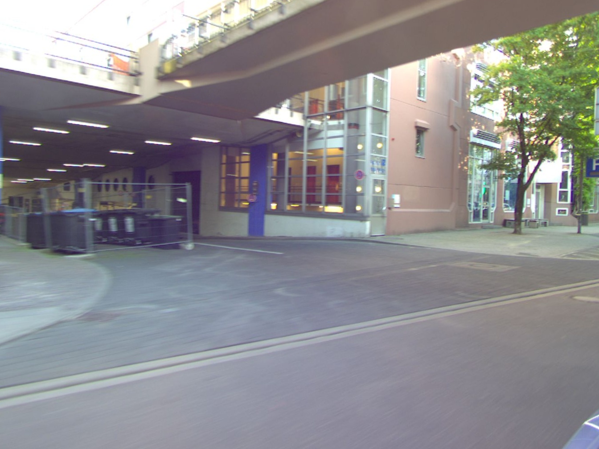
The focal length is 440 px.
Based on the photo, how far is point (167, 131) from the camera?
18455mm

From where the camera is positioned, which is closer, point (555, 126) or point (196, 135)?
point (196, 135)

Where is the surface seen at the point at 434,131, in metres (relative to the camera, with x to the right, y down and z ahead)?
(6.35, -4.28, 21.85)

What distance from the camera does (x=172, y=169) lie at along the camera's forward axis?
1205 inches

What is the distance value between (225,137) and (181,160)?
1042cm

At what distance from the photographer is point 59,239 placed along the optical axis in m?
12.7

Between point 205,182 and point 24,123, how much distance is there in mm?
10270

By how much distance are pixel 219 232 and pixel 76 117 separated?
11116 millimetres

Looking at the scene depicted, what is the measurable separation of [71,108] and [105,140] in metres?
8.89

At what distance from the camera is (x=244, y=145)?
23.3 metres

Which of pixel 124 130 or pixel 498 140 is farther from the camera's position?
pixel 498 140

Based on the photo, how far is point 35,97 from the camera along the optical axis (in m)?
13.1

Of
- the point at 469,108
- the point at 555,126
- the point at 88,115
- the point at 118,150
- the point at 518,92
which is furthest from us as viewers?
the point at 118,150

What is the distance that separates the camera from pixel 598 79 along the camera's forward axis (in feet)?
64.4

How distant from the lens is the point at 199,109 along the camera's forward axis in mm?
15576

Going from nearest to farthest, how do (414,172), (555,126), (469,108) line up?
(414,172) → (555,126) → (469,108)

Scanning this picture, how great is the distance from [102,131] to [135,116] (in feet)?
18.2

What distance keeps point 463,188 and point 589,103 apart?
6532 millimetres

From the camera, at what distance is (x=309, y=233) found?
2028 cm

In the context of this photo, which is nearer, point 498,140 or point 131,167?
point 498,140

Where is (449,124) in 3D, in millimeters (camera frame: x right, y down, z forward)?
(7401, -4789, 22984)

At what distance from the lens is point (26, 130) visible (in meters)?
19.5

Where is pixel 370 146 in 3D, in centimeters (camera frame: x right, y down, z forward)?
(278, -299, 1806)
